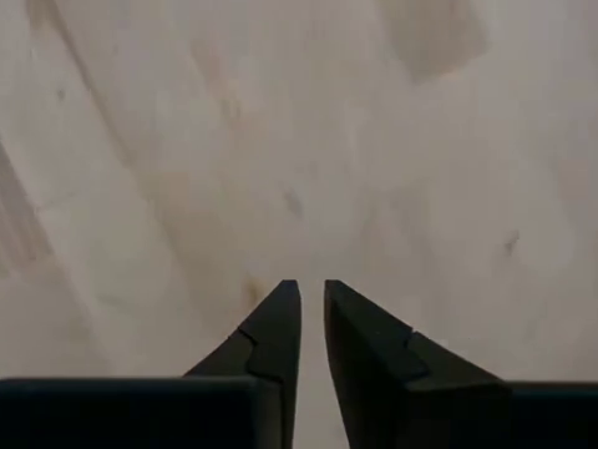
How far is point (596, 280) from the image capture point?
0.721ft

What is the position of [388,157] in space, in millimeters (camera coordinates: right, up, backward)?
(43, 32, -199)

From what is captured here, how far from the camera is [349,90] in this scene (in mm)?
196

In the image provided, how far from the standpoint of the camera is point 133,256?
0.17 meters

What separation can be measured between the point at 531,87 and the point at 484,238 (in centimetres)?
8.2

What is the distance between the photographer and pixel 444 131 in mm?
205

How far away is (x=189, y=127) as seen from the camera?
181 millimetres

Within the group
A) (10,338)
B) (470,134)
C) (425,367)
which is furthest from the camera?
(470,134)

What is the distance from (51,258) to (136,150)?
60 mm

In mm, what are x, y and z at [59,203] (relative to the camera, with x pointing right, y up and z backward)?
(-105, 9, -170)

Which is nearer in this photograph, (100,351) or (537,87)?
(100,351)

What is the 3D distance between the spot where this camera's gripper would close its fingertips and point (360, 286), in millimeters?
90

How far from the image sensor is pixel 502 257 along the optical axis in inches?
8.26

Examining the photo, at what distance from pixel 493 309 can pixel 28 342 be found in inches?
8.62

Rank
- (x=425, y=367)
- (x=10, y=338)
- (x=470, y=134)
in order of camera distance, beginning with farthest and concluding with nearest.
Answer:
(x=470, y=134), (x=10, y=338), (x=425, y=367)

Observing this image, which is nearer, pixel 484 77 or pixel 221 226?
pixel 221 226

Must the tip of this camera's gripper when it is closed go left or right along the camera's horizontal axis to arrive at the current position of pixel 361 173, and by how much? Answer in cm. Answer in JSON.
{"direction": "right", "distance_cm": 2.7}

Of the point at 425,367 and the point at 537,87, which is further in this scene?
the point at 537,87

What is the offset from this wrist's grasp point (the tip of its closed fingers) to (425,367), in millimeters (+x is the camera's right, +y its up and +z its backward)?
(16, -3, 47)

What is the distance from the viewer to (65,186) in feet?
0.56

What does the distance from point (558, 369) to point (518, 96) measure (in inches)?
5.56

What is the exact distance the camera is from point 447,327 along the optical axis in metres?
0.20

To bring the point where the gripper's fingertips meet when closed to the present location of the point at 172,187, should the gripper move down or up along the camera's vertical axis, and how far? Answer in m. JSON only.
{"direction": "up", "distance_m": 0.035}

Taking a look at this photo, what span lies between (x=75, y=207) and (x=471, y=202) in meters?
0.19

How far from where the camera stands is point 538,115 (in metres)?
0.21

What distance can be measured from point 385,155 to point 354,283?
6.4 centimetres

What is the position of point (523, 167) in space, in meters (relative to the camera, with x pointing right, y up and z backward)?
(0.114, 0.029, -0.213)
